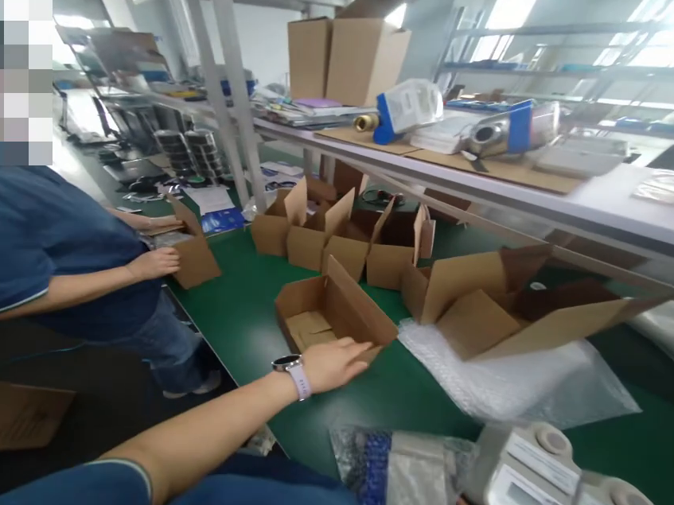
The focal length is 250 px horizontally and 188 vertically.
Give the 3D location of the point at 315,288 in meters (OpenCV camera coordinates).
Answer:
(-0.052, 0.111, 0.565)

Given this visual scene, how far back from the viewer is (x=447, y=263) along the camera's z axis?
0.485 meters

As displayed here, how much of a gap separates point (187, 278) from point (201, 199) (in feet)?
2.223

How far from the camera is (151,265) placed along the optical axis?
1.659 feet

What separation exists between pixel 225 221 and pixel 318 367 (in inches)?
35.84

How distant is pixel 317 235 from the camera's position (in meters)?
0.672

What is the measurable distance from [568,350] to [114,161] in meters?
2.228

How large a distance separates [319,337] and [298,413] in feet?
0.659

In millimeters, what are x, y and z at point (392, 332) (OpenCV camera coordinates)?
(82, 161, 377)

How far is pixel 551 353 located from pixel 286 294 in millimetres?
618

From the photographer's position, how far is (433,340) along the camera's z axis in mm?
597

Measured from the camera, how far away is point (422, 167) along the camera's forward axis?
41.7 cm

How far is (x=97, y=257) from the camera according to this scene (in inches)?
19.44

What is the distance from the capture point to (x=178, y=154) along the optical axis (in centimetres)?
115.6

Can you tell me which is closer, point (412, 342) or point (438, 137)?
point (438, 137)

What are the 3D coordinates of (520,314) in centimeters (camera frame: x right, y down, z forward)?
(58.2, 26.7, 84.7)

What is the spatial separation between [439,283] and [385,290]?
25.7 cm

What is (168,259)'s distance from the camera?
0.534 m

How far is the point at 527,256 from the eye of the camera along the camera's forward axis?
50.8cm
